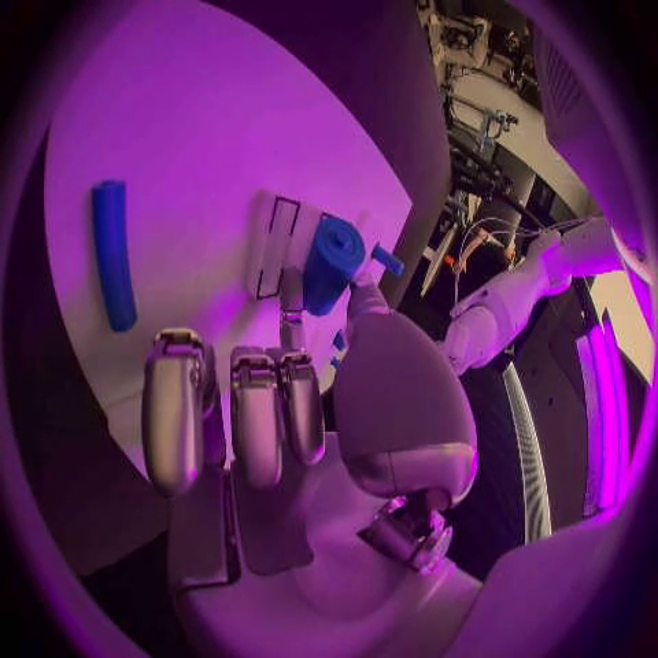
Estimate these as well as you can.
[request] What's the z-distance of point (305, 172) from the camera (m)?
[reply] Close to 0.108 m.
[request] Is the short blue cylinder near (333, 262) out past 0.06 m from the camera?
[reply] yes
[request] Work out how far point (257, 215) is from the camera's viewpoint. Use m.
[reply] It's 0.101 m away.
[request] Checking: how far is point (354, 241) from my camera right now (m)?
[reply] Looks like 0.121 m.
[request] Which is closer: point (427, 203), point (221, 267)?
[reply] The nearer one is point (221, 267).
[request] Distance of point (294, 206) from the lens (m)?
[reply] The camera is 0.103 m from point (294, 206).
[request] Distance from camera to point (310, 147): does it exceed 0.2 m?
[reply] no
